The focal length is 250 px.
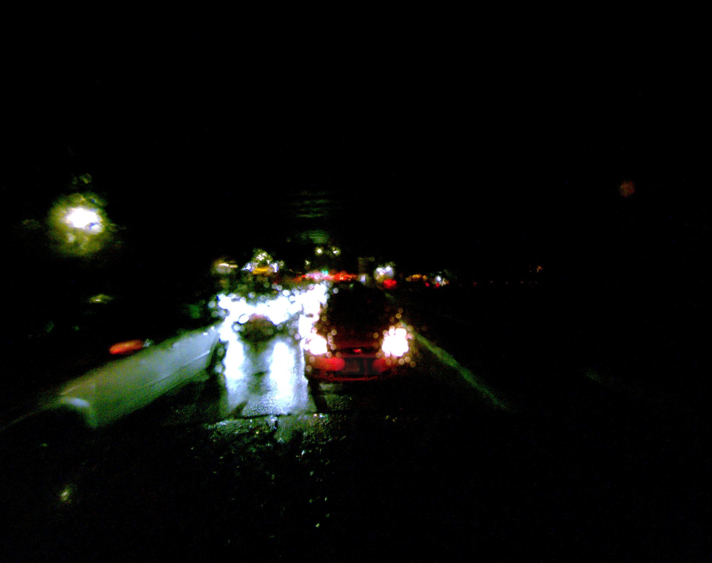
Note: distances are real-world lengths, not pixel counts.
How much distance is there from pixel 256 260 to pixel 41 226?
58641mm

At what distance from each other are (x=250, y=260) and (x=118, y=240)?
66.5 metres

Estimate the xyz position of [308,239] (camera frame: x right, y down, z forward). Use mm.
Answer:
(-3981, -3644, 20310)

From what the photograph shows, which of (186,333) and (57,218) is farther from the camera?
(57,218)

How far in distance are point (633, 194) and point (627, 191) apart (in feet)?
0.28

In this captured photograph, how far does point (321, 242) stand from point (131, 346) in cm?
1925

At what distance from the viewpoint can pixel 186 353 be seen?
11.6ft

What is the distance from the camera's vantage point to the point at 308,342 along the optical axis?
3.84 m

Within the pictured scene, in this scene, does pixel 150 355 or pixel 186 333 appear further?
pixel 186 333

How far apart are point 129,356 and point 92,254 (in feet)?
43.8

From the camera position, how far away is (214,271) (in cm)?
2132

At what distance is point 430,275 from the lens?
6068cm

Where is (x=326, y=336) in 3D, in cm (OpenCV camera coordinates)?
(-48, 81, 386)

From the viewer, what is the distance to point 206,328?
166 inches

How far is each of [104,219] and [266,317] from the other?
12323 millimetres

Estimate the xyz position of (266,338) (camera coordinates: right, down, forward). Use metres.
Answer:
(-2.94, 1.73, 8.03)

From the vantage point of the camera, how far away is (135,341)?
8.40 feet

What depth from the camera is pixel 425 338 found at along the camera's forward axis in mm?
6506

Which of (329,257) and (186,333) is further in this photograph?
(329,257)

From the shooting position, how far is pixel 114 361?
238 cm

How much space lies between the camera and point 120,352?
105 inches

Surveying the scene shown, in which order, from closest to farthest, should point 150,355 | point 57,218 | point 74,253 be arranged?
point 150,355 → point 57,218 → point 74,253

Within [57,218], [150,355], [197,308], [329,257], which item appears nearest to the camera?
[150,355]
